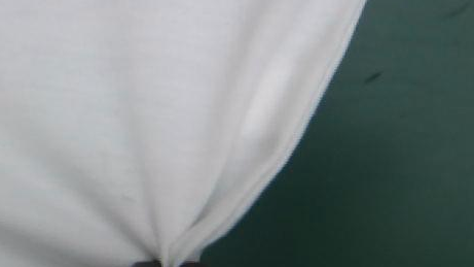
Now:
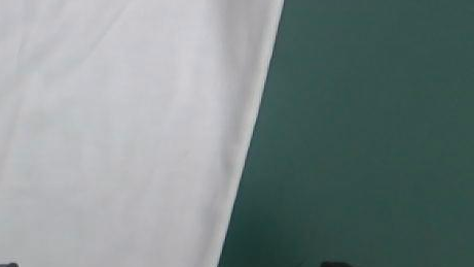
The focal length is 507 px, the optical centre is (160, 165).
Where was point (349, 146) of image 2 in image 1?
out of view
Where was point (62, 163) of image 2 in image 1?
out of view
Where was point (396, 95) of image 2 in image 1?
out of view
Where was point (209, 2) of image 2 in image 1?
out of view
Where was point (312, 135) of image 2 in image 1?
out of view
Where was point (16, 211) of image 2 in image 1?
out of view
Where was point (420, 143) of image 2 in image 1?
out of view
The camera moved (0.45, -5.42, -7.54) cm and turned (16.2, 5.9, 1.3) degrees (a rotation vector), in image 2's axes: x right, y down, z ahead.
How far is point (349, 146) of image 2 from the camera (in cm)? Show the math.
Match in image 1: out of view, so can't triangulate
Depth by eye ≈ 25.9 cm
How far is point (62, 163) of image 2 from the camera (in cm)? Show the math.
Match in image 1: out of view, so can't triangulate
Depth by eye ≈ 27.2 cm
